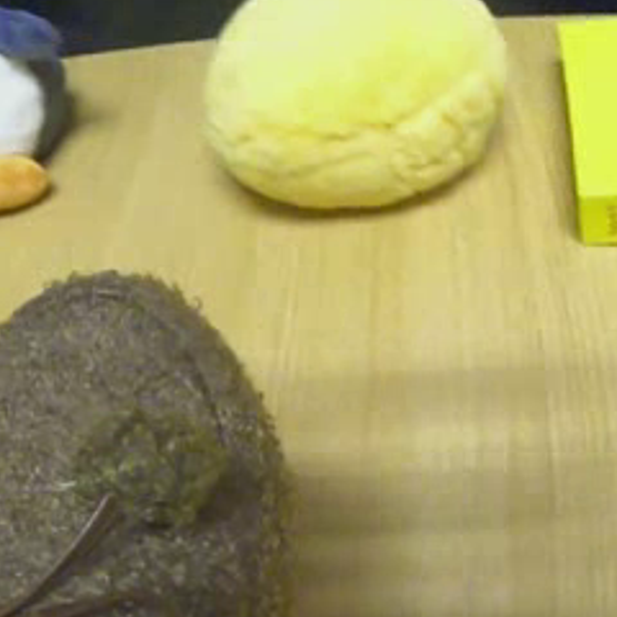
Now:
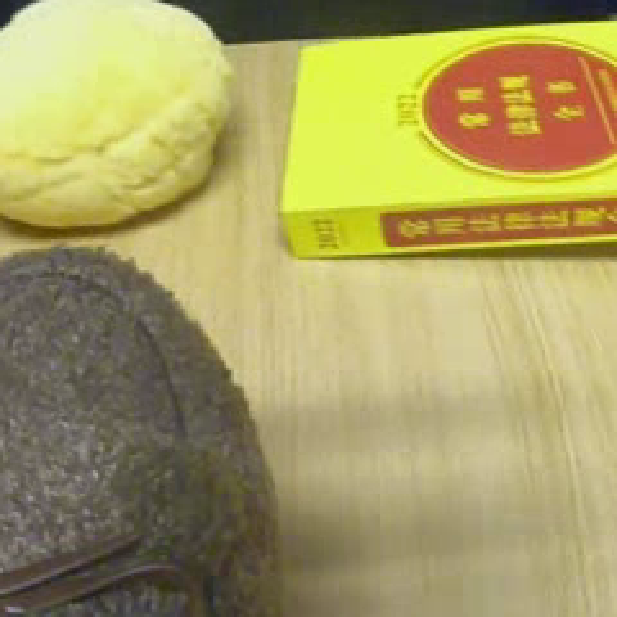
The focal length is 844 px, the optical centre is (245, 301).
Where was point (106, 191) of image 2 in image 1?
[391, 170]
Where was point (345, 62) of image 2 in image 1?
[609, 42]
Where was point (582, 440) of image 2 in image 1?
out of view
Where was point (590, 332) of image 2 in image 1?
out of view
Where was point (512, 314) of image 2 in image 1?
out of view
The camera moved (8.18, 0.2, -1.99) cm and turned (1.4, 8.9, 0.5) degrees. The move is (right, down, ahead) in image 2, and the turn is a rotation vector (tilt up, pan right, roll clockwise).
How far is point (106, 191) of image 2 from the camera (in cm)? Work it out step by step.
Match in image 1: (391, 170)
Lens distortion: too large to triangulate
Estimated depth ≈ 44.8 cm
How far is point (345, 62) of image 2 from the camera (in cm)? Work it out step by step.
Match in image 1: (609, 42)
Lens distortion: too large to triangulate
Estimated depth ≈ 51.2 cm
